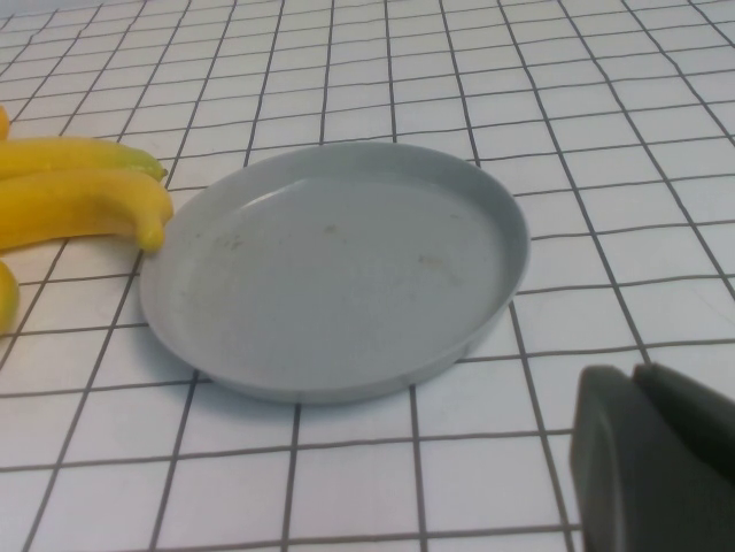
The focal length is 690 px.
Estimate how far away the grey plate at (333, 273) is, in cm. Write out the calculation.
Physical size ≈ 18.7 cm
Opposite edges: (142, 305), (528, 241)
Apparent size = √((528 − 142)² + (305 − 241)²) = 391 px
Depth = focal length × physical size ÷ apparent size = 690 × 18.7 ÷ 391 = 33.0 cm
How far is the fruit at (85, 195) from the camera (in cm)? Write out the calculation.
Physical size ≈ 3.7 cm
Opposite edges: (85, 235), (86, 169)
Apparent size = √((86 − 85)² + (235 − 169)²) = 66 px
Depth = focal length × physical size ÷ apparent size = 690 × 3.7 ÷ 66 = 38.7 cm
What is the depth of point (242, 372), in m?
0.311
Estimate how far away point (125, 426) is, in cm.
30.1
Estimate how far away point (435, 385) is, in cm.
29.5
